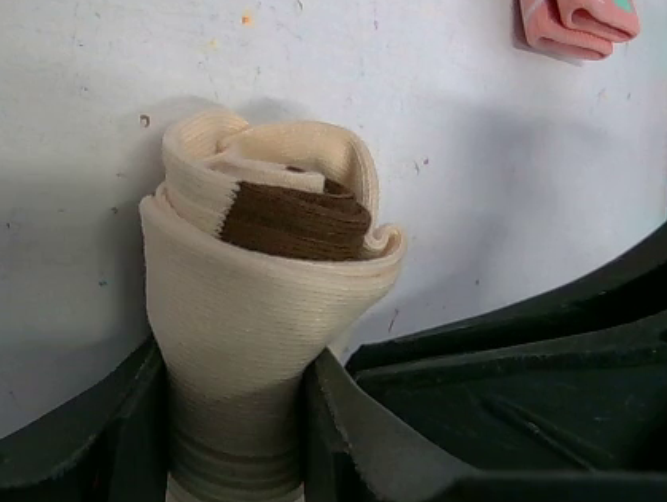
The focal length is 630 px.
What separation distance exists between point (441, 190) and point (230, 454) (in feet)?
0.50

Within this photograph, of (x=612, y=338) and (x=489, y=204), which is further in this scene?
(x=489, y=204)

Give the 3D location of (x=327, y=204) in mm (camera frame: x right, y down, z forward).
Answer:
(-1, -9, 125)

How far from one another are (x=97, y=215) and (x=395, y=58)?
12.5 centimetres

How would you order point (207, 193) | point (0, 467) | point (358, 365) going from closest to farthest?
point (0, 467)
point (207, 193)
point (358, 365)

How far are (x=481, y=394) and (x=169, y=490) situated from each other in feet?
0.26

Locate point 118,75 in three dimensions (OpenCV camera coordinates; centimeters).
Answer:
(-4.9, -4.0, 14.0)

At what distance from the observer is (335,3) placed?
0.640 ft

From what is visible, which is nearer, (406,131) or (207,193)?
(207,193)

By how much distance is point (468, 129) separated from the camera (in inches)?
10.33

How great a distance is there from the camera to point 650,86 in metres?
0.44

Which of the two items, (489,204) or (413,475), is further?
(489,204)

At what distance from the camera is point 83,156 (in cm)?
13.5

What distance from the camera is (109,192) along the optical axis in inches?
5.53

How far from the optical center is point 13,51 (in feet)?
0.40

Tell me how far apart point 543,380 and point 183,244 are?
92 mm

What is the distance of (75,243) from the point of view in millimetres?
135

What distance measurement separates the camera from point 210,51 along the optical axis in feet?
0.53

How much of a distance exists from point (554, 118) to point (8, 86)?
271 millimetres

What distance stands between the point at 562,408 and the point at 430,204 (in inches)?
4.26

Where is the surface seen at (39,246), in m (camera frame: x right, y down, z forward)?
(-0.063, -0.001, 0.128)

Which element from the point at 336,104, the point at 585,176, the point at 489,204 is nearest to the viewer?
the point at 336,104

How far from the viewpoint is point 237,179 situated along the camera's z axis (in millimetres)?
116
